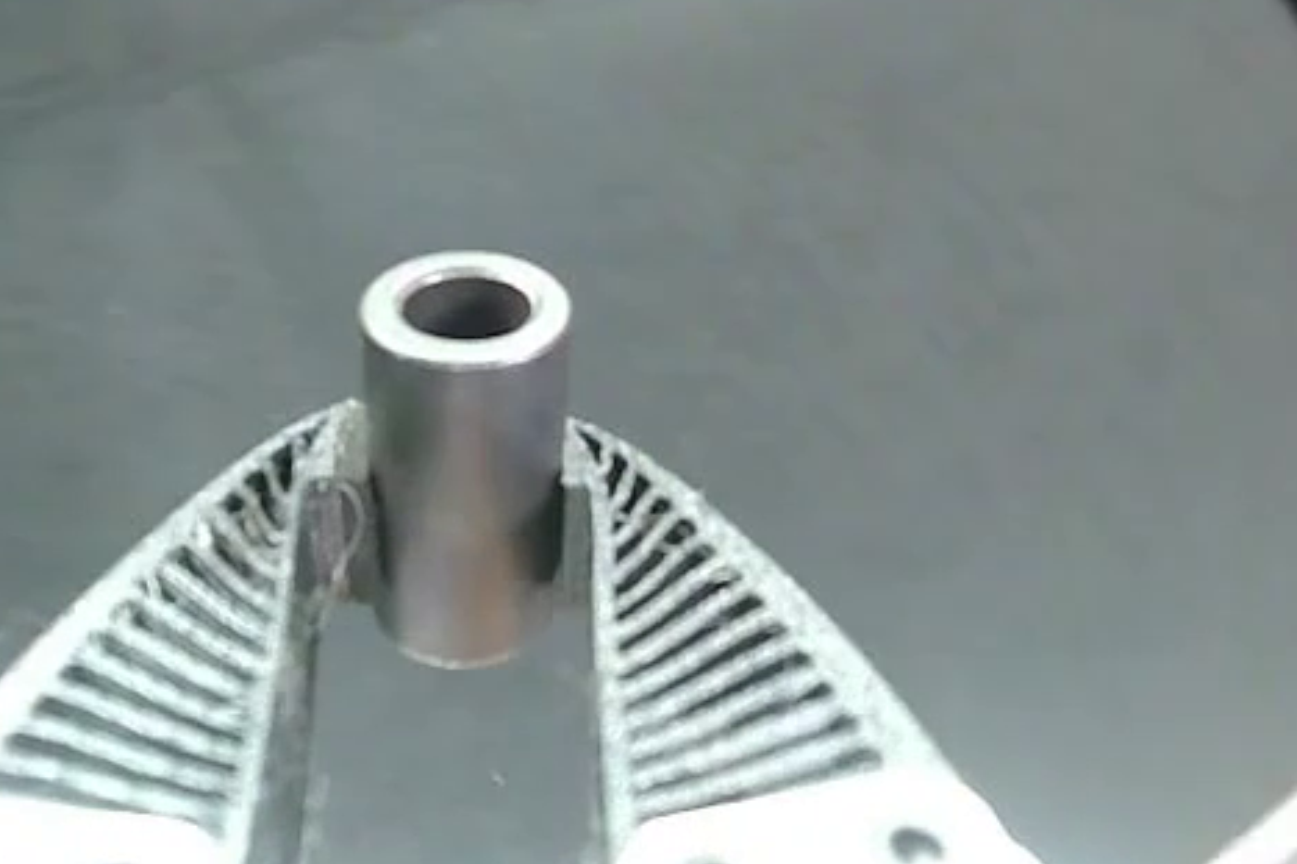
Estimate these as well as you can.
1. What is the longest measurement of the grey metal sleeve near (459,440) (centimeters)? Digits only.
4.3
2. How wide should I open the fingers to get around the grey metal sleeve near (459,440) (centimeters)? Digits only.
1.9
